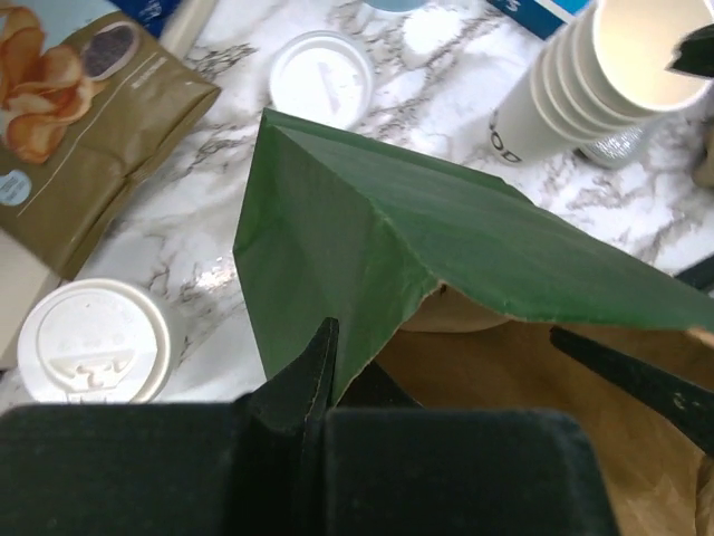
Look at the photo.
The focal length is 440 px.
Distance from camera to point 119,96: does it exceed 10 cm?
yep

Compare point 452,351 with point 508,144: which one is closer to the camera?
It's point 452,351.

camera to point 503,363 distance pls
20.6 cm from the camera.

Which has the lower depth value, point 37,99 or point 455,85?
The nearer one is point 37,99.

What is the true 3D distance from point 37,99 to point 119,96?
Close to 6.1 cm.

